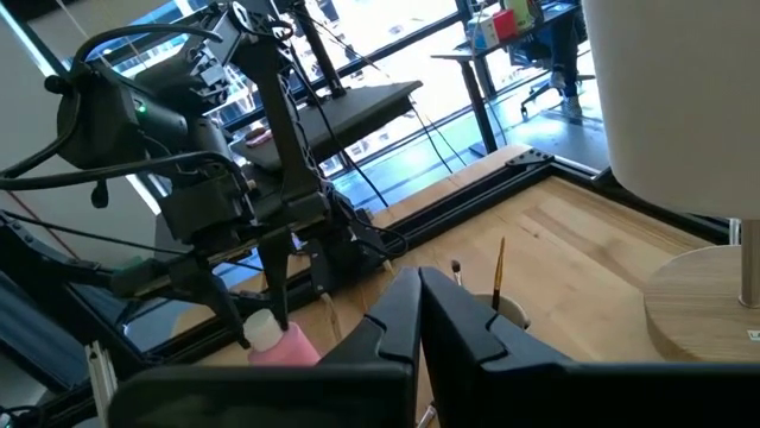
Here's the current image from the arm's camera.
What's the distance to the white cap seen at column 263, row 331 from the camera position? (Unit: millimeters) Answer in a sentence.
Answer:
The white cap seen at column 263, row 331 appears at a camera distance of 309 millimeters.
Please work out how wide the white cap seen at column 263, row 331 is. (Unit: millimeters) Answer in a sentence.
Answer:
The white cap seen at column 263, row 331 is roughly 27 millimeters across.
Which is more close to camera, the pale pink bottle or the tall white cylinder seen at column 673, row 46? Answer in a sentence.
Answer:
When the pale pink bottle and the tall white cylinder seen at column 673, row 46 are compared by distance to the camera, the closer is the tall white cylinder.
